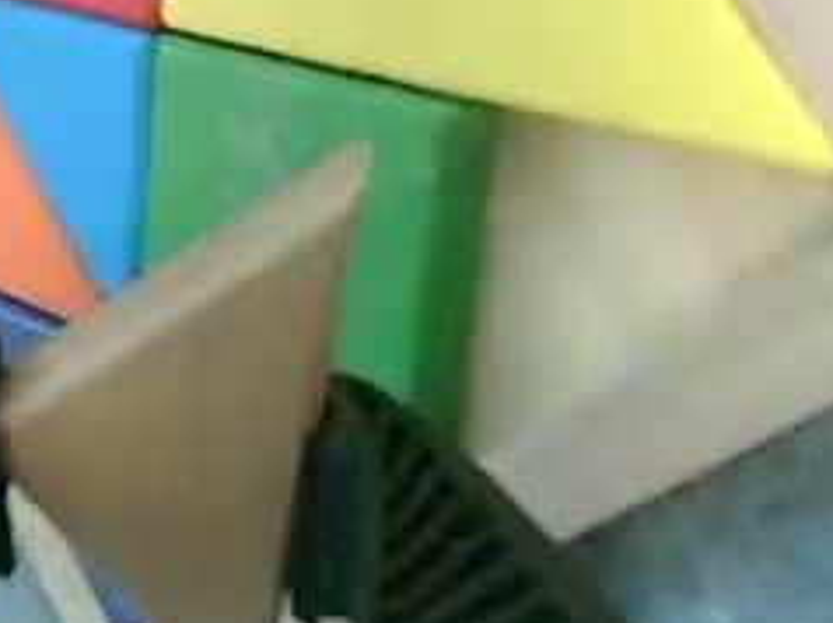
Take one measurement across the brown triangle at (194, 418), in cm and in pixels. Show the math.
Physical size ~ 2.2 cm
Opposite edges: (4, 382), (303, 440)
Size in the image = sqrt((303 - 4)**2 + (440 - 382)**2) = 305 px
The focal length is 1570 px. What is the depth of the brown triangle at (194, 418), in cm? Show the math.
Distance = focal length * physical size / size in the image = 1570 * 2.2 / 305 = 11.3 cm
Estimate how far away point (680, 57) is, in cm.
12.1
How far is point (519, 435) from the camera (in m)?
0.14
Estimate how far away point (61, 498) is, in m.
0.12
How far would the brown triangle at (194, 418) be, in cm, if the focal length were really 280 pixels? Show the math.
Distance = focal length * physical size / size in the image = 280 * 2.2 / 305 = 2.0 cm
